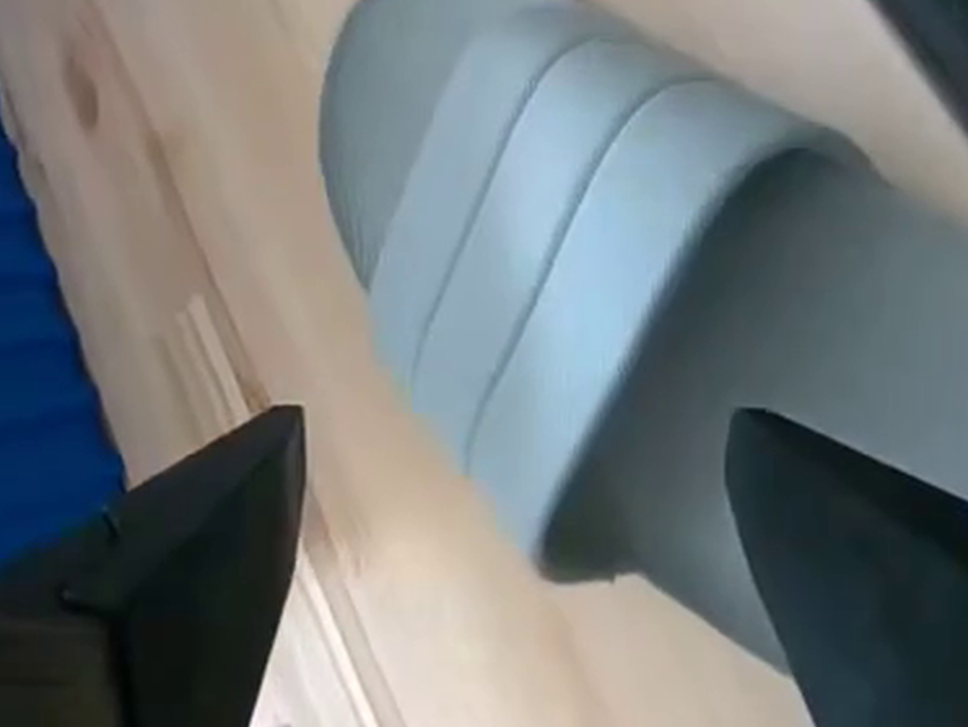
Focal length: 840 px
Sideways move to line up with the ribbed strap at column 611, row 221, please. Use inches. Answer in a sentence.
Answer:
The lateral move that lines the hand up with the ribbed strap at column 611, row 221 is 0.7 inches to the right.
